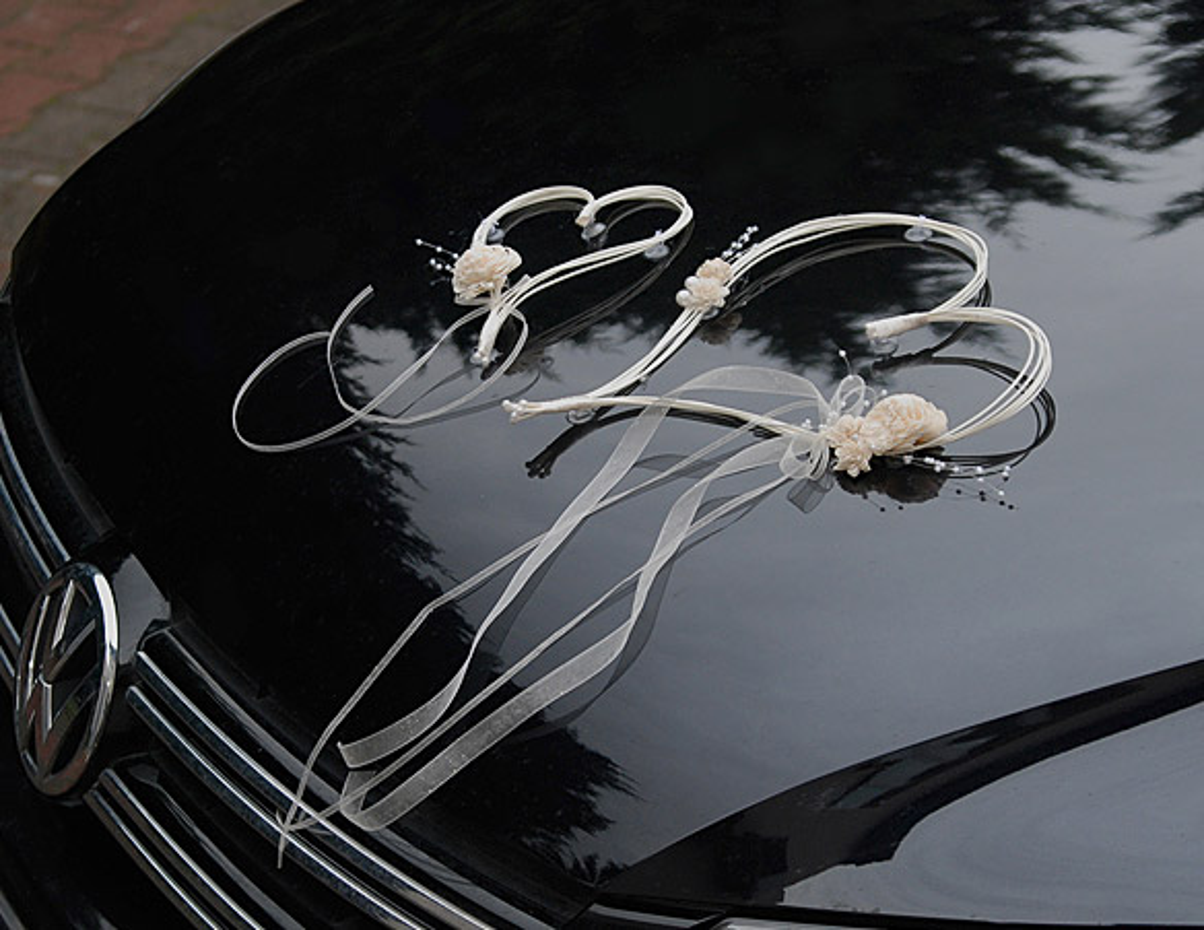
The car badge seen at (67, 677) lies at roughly 1.8 m from the camera.
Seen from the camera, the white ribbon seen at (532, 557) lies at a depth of 1.6 m.
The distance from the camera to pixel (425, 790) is 1.5 m.
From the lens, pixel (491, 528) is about 1.6 m away.
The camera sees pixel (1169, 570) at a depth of 1.5 m.
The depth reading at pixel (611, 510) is 1.6 m.
